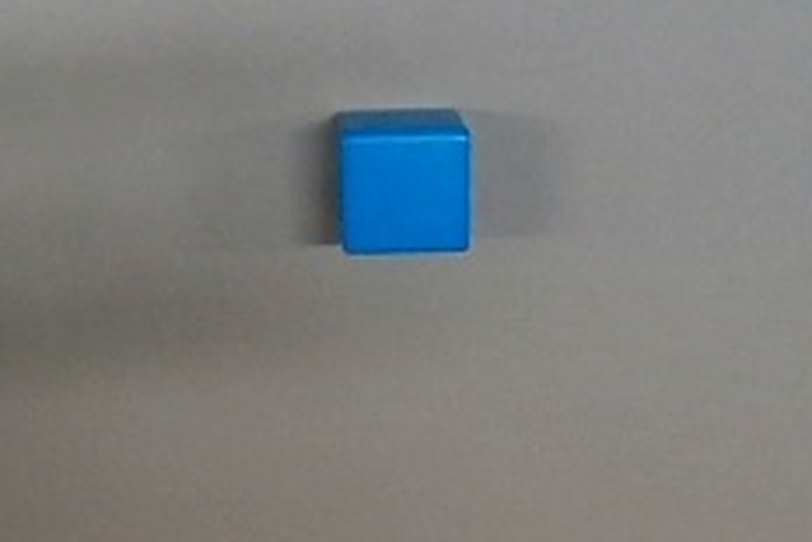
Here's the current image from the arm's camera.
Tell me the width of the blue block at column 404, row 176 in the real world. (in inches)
about 2.1 inches
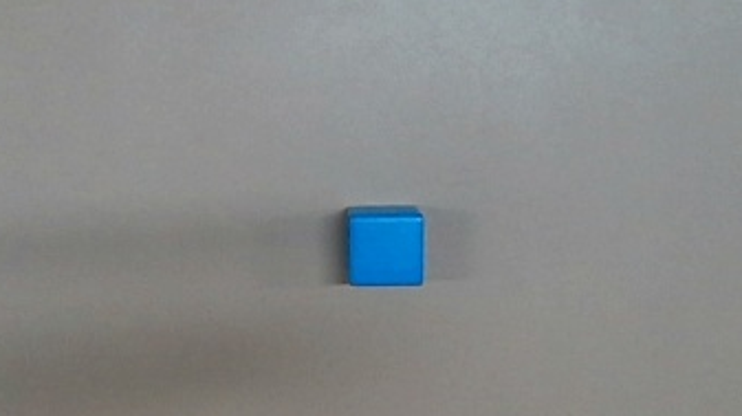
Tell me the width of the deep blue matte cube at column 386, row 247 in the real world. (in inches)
about 2.1 inches
